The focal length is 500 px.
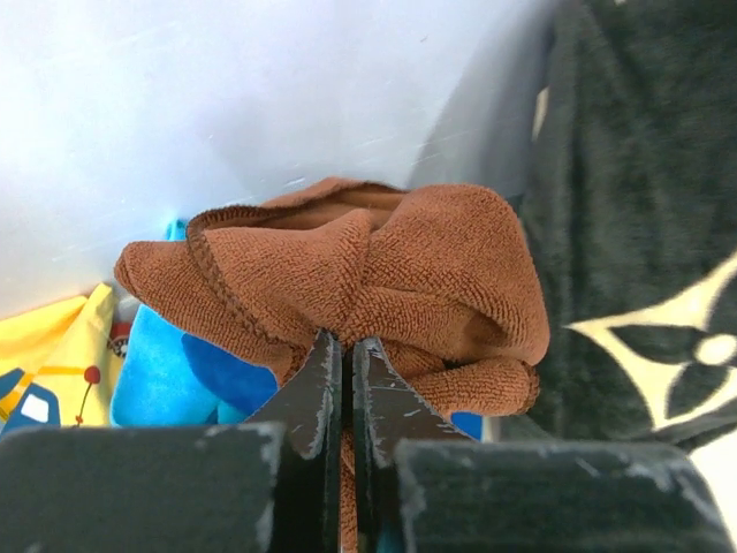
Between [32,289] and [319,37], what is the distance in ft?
0.93

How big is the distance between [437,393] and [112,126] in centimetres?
23.5

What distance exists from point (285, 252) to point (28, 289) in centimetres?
32.0

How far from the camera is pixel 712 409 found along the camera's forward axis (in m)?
0.32

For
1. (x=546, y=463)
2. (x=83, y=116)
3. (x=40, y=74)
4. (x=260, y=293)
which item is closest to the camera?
(x=546, y=463)

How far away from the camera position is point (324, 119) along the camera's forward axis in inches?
13.23

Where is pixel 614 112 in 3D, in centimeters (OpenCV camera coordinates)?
(13.1, -8.8, 26.9)

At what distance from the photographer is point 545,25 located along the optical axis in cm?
34.0

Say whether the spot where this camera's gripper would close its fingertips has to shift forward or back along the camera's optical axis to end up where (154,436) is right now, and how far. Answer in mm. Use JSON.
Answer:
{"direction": "back", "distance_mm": 116}

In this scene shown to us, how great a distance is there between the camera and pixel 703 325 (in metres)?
0.28

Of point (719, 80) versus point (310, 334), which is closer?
point (310, 334)

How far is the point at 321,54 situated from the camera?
28.9cm

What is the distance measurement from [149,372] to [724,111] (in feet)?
1.21

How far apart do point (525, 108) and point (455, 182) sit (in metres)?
0.09

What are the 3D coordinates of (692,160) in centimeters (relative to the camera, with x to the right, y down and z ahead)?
(16.3, -5.8, 25.5)

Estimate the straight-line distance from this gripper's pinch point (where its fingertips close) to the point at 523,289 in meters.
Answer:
0.06

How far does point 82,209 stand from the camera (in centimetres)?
31.7

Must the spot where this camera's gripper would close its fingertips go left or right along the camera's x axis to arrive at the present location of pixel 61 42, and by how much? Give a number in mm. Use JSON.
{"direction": "left", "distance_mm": 137}

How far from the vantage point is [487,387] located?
164mm

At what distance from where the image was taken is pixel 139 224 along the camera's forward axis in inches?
13.81

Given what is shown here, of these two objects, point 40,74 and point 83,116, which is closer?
point 40,74

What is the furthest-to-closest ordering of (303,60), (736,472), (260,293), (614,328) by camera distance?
(736,472)
(614,328)
(303,60)
(260,293)

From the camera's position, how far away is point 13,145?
257mm

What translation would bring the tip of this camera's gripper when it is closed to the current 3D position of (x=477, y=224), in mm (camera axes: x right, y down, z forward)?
(38, -35, 0)

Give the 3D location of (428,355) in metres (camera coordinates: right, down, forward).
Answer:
(0.019, 0.025, 0.160)

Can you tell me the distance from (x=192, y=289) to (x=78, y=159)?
0.632ft

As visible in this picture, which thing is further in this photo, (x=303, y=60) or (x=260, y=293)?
(x=303, y=60)
